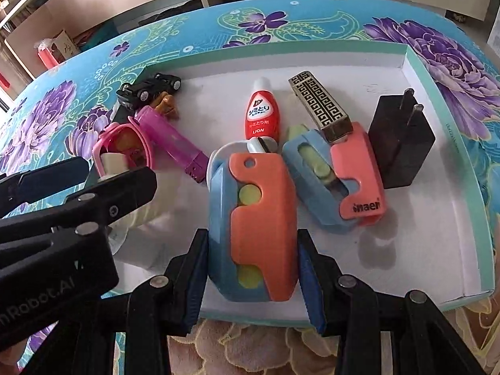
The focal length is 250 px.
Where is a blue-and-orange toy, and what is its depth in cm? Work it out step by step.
Pixel: (251, 193)
Edge pixels: (209, 227), (296, 227)
Span in pixels = 296 − 209 = 87 px
Physical span ≈ 4.1 cm
Depth = focal length × physical span ÷ span in pixels = 250 × 4.1 ÷ 87 = 11.8 cm
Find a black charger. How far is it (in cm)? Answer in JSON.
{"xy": [401, 135], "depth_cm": 11.7}
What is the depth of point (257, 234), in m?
0.105
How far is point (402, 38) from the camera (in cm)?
23.4
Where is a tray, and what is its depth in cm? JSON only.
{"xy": [431, 241], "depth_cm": 12.8}
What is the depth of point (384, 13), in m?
0.267
